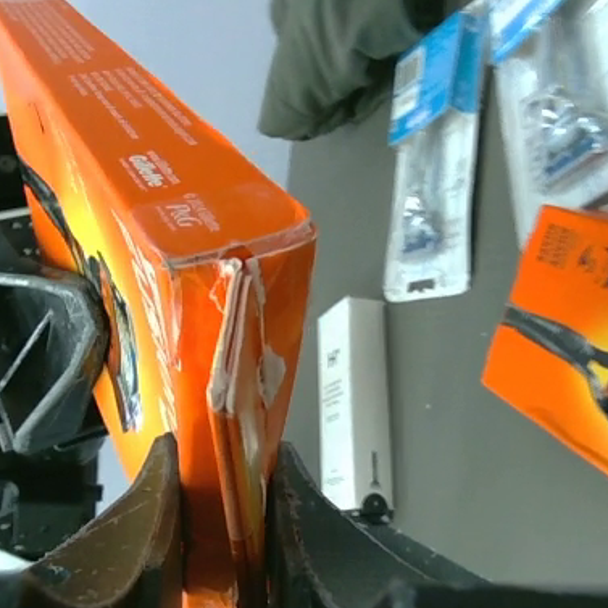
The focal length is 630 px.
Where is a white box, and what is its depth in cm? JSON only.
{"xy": [350, 329], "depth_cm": 49.0}
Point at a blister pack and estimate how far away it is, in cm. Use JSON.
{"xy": [597, 126], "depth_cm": 30.3}
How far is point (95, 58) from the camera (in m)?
0.170
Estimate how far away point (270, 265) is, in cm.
9.5
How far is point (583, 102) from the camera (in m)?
0.319
